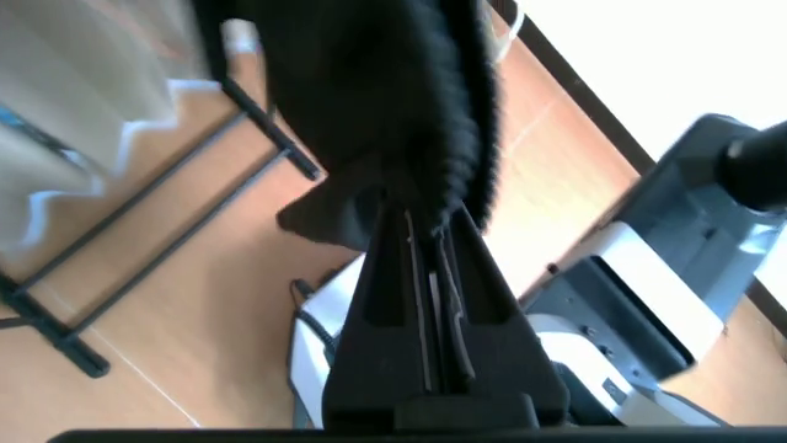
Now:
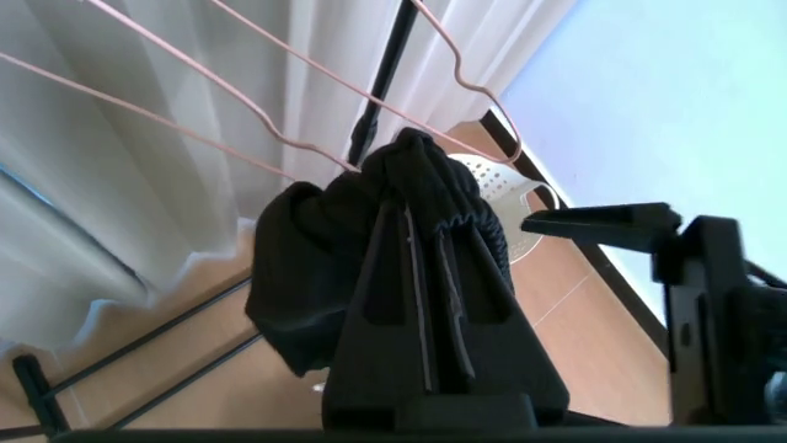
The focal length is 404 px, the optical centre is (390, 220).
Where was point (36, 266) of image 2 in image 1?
out of view
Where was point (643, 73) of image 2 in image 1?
out of view
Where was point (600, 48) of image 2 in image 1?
out of view
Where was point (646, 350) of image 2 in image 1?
[615, 162]
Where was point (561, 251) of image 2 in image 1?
[528, 71]
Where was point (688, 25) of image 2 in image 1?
out of view
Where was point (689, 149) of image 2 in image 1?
out of view
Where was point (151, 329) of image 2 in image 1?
[108, 213]
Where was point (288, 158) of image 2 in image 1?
out of view
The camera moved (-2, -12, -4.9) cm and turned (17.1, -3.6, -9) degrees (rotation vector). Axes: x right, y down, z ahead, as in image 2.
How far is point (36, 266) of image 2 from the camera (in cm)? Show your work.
Match in image 1: out of view, so can't triangulate
Depth by eye ≈ 81.5 cm
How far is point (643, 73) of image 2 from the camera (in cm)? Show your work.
Match in image 1: out of view, so can't triangulate
Depth by eye ≈ 116.5 cm
